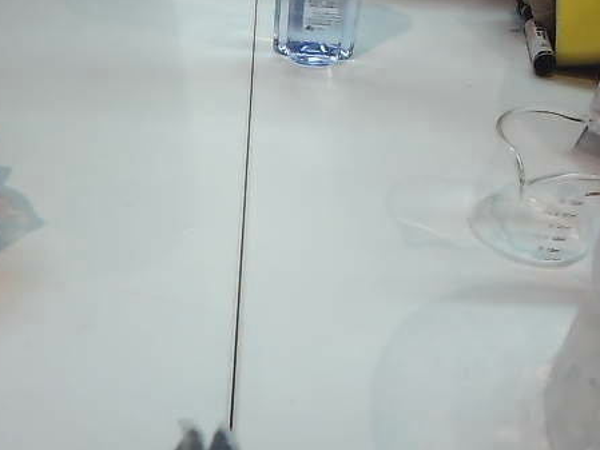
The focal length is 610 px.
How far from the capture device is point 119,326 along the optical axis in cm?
24.7

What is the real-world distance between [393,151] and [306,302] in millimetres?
137

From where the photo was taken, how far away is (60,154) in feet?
1.096

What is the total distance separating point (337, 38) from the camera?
43.6 cm

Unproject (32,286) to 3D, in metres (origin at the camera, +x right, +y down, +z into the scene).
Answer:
(-0.116, 0.027, 0.259)

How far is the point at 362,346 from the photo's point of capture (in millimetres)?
251

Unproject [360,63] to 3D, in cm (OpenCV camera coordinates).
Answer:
(4.5, -12.1, 45.4)

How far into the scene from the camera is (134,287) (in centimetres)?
26.4

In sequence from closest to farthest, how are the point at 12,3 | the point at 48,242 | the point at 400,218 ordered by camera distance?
the point at 48,242 < the point at 400,218 < the point at 12,3

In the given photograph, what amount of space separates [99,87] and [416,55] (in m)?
0.239

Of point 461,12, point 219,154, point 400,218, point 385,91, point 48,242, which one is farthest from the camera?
point 461,12

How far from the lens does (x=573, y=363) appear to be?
8.53 inches

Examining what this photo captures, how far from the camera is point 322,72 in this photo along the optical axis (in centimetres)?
43.7

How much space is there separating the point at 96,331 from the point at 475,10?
46.0cm

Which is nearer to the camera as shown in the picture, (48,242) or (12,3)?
(48,242)

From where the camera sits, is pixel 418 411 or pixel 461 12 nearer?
pixel 418 411

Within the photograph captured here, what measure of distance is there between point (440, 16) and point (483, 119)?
0.575ft

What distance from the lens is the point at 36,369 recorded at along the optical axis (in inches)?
8.98

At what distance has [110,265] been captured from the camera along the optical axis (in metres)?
0.273

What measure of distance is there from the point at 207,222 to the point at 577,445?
18.1cm

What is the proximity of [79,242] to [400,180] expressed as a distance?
17.4cm

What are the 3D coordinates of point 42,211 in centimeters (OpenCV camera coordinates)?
(-12.8, -0.7, 29.6)

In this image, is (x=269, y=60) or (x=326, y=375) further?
(x=269, y=60)
